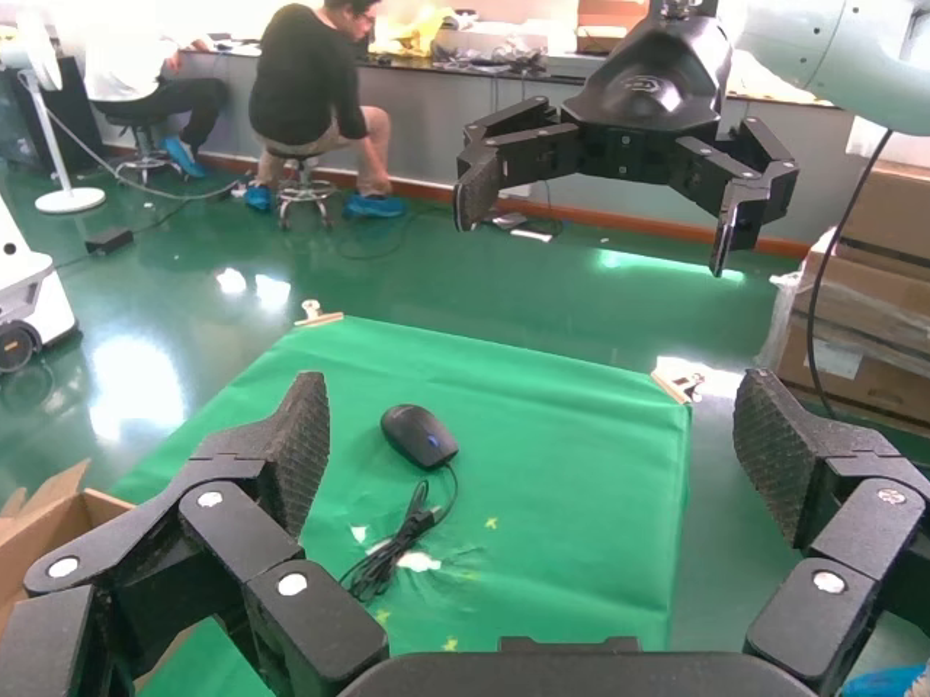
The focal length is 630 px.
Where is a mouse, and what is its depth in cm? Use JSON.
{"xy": [417, 434], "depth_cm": 73.0}
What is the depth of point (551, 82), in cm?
293.7
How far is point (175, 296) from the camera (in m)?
2.680
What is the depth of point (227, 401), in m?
0.807
